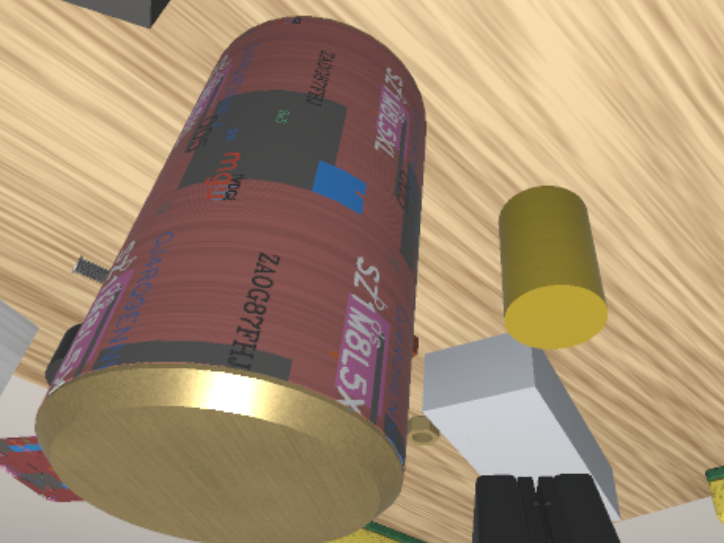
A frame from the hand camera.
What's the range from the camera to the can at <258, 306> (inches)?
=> Roughly 4.1 in.
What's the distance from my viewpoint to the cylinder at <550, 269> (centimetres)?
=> Roughly 18.3 cm.
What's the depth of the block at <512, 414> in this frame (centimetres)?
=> Roughly 26.1 cm.
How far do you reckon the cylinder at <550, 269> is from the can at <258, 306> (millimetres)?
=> Roughly 107 mm.
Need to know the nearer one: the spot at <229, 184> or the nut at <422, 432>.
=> The spot at <229, 184>.
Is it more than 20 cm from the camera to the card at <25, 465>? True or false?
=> True.
